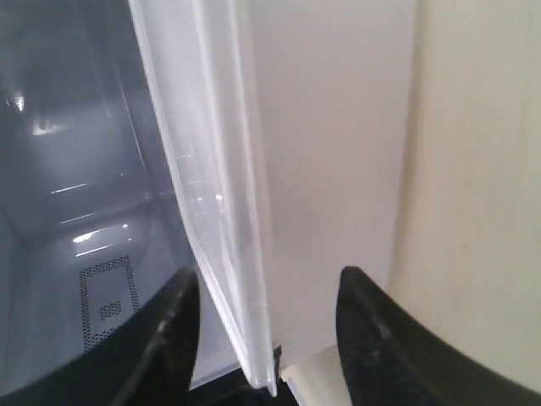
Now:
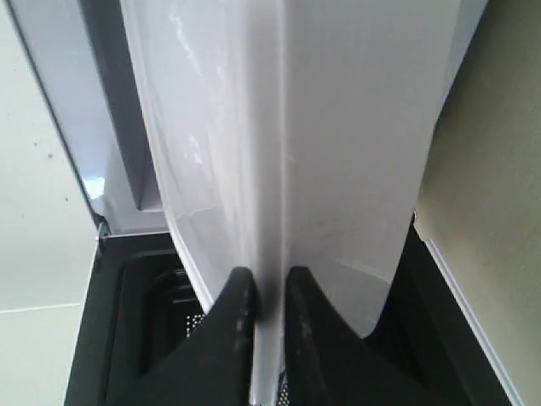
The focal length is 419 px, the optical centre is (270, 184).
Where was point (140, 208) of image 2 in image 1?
out of view
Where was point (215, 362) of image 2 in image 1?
on the gripper
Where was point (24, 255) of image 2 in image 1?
out of view
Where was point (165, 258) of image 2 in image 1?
out of view
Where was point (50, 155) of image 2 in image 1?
out of view
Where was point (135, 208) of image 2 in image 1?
out of view
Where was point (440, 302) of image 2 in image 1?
out of view
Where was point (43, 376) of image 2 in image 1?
out of view
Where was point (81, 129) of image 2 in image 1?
out of view
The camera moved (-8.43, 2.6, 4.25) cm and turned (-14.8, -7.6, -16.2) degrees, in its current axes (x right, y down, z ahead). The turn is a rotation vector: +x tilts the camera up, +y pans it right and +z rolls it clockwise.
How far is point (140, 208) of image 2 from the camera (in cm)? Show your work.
In image 1: out of view, so can't triangulate
Depth by eye ≈ 30.4 cm
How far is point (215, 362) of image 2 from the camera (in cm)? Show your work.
In image 1: it moves with the camera, so can't triangulate
Depth by eye ≈ 7.2 cm
